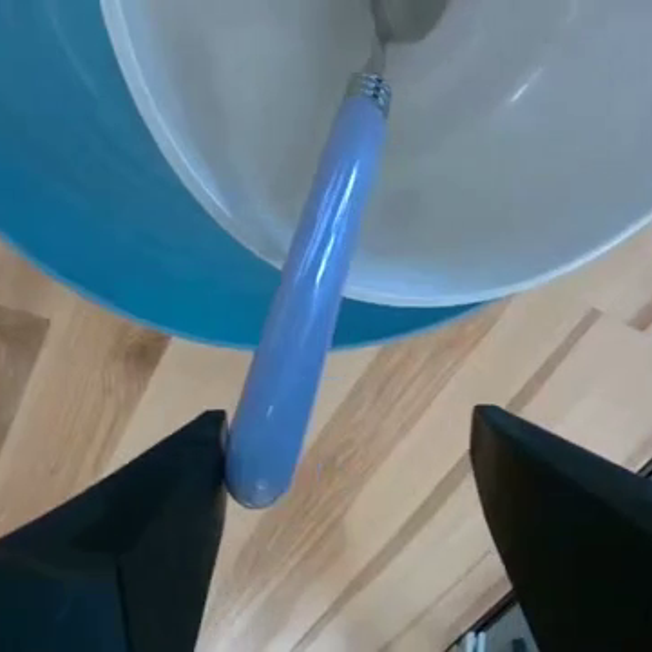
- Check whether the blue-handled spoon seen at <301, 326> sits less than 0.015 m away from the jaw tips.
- No
